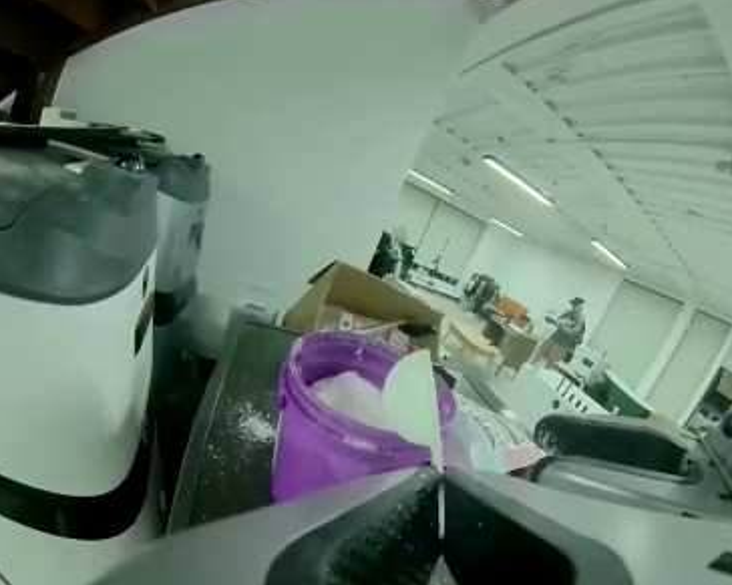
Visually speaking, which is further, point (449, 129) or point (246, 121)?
point (449, 129)

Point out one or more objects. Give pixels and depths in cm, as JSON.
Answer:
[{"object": "tub", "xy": [320, 433], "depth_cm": 21.4}, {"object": "bowl", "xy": [411, 397], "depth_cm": 13.7}]

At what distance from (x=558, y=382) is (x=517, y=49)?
3.017 metres

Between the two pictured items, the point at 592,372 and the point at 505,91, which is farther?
the point at 592,372

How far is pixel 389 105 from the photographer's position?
54.44 inches

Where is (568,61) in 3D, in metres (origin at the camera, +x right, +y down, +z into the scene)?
(1.200, -1.544, 1.438)

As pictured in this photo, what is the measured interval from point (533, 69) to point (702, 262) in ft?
10.707

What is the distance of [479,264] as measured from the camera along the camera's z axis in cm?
514.7

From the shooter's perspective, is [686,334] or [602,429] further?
[686,334]

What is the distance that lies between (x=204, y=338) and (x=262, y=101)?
1.204 metres

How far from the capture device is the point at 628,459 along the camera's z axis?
0.127 meters

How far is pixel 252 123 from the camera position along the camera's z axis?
4.212 feet

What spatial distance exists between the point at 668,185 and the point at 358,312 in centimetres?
286.7

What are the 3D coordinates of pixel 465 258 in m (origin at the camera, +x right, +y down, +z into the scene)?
(1.721, -0.621, 5.126)

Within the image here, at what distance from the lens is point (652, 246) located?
301.6cm

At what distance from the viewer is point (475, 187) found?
4.717m

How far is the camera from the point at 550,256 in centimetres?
471.3

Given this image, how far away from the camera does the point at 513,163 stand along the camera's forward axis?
3.588 m
